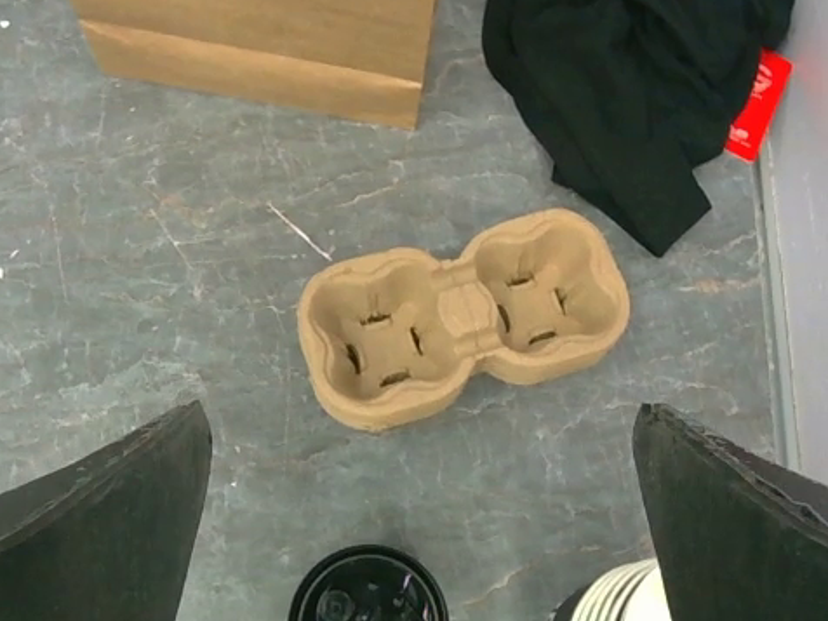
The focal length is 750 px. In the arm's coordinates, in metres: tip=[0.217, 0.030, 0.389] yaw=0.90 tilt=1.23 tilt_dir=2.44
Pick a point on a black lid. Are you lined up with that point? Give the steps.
Black lid: pixel (367, 614)
Spot straight below the gripper: (379, 540)
Offset right in the picture ≈ -0.005 m
Offset up in the picture ≈ -0.040 m
Picture right, in the arm's axes = (cos(yaw), sin(yaw)) = (cos(0.90), sin(0.90)) = (0.622, 0.783)
Picture up, in the arm's axes = (-sin(yaw), cos(yaw)) = (-0.783, 0.622)
Move = offset right · picture right + offset up · picture up = -0.005 · (0.622, 0.783) + (-0.040) · (-0.783, 0.622) = (0.028, -0.029) m
New position = tip + move = (0.217, 0.030) + (0.028, -0.029) = (0.245, 0.001) m
Distance to move = √(0.028² + (-0.029)²) = 0.040 m
Lined up (within 0.02 m)? 0.040 ≥ 0.02, so no
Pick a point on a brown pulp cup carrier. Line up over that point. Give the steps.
Brown pulp cup carrier: pixel (515, 310)
Spot straight below the gripper: (379, 540)
Offset right in the picture ≈ 0.094 m
Offset up in the picture ≈ 0.163 m
Picture right, in the arm's axes = (cos(yaw), sin(yaw)) = (cos(0.90), sin(0.90)) = (0.622, 0.783)
Picture up, in the arm's axes = (-sin(yaw), cos(yaw)) = (-0.783, 0.622)
Move = offset right · picture right + offset up · picture up = 0.094 · (0.622, 0.783) + 0.163 · (-0.783, 0.622) = (-0.069, 0.175) m
New position = tip + move = (0.217, 0.030) + (-0.069, 0.175) = (0.148, 0.205) m
Distance to move = √((-0.069)² + 0.175²) = 0.188 m
Lined up before the move (within 0.02 m)? 0.188 ≥ 0.02, so no
